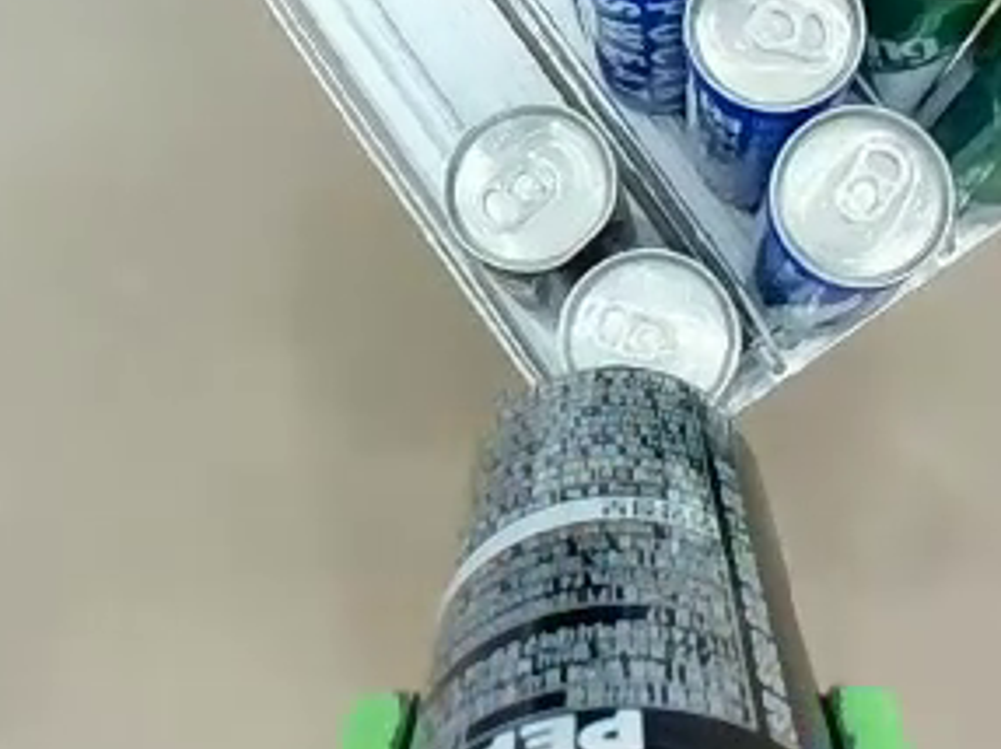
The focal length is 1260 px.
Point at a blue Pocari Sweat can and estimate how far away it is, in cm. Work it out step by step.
Position in the image: (775, 19)
Edge pixels: (686, 12), (818, 111)
Span in pixels = √((818 − 686)² + (111 − 12)²) = 165 px
True span ≈ 4.8 cm
Depth = focal length × true span / span in pixels = 1260 × 4.8 / 165 = 36.7 cm
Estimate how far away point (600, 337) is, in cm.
36.0
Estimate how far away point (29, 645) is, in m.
0.487
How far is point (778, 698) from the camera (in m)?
0.123
